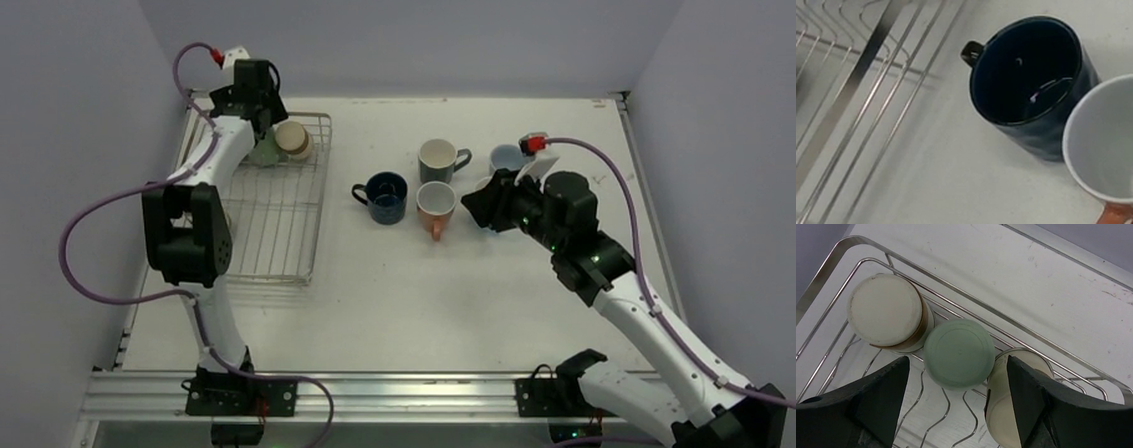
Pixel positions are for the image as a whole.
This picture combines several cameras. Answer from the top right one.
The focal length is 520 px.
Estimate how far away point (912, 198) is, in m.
0.486
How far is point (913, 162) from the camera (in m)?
0.501
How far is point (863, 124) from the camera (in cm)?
54.8
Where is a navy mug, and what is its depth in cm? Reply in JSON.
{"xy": [1028, 86], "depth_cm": 44.0}
